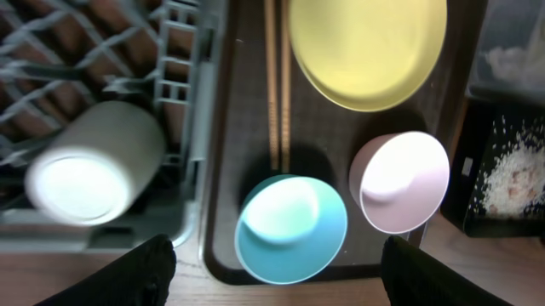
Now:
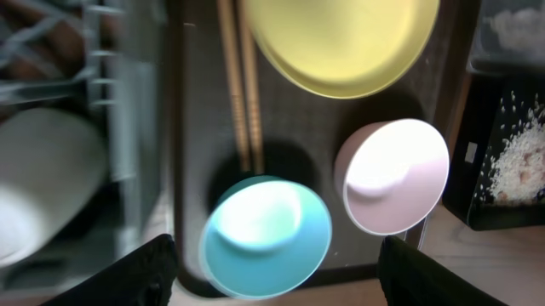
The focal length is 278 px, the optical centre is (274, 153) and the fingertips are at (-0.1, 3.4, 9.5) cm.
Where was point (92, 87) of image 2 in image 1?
[157, 86]
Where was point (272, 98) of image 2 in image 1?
[301, 107]
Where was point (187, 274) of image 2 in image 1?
[215, 261]
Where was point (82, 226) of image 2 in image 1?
[140, 204]
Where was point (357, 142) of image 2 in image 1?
[372, 149]
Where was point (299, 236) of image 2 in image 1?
[315, 232]
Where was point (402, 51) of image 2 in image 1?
[412, 74]
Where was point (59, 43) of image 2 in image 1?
[135, 49]
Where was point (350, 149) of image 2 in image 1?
[366, 155]
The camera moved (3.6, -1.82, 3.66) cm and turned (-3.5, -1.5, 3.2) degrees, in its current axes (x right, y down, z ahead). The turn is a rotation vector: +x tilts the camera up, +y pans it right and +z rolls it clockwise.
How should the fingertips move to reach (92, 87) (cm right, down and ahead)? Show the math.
Same point in image 1: (157, 86)
Lens distortion: small
With the camera's turn undone = (157, 86) rotated by (3.5, 1.5, -3.2) degrees = (160, 75)
Shift in x = 160 − 92 = 68 px
Pixels from centre = 160 − 274 = -114 px
Depth = (focal length × move right − pixels from centre × move ahead) ÷ shift = (278 × 3.6 − (-114) × 3.66) ÷ 68 = (1000.8 − (-417.24)) ÷ 68 = 1418.04 ÷ 68 = 20.9 cm
Right of the camera ≈ -13.9 cm
Down from the camera ≈ -5.1 cm
Offset = (right, down, depth) − fingertips = (-13.9, -5.1, 20.9) − (-0.1, 3.4, 9.5) = (-13.8, -8.5, 11.4) cm
Would closing now pinch that exact spot? no
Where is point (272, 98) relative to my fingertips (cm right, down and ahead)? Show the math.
Same point in image 1: (301, 107)
Lens distortion: small
With the camera's turn undone = (301, 107) rotated by (3.5, 1.5, -3.2) degrees = (306, 88)
Shift in x = 306 − 272 = 34 px
Pixels from centre = 306 − 274 = 32 px
Depth = (focal length × move right − pixels from centre × move ahead) ÷ shift = (278 × 3.6 − 32 × 3.66) ÷ 34 = (1000.8 − 117.12) ÷ 34 = 883.68 ÷ 34 = 26.0 cm
Right of the camera = (x − centre x) × depth ÷ focal length = (272 − 274) × 26.0 ÷ 278 = -0.2 cm
Down from the camera = (y − centre y) × depth ÷ focal length = (98 − 153) × 26.0 ÷ 278 = -5.1 cm
Offset = (right, down, depth) − fingertips = (-0.2, -5.1, 26.0) − (-0.1, 3.4, 9.5) = (-0.1, -8.5, 16.5) cm
Would closing now pinch that exact spot? no
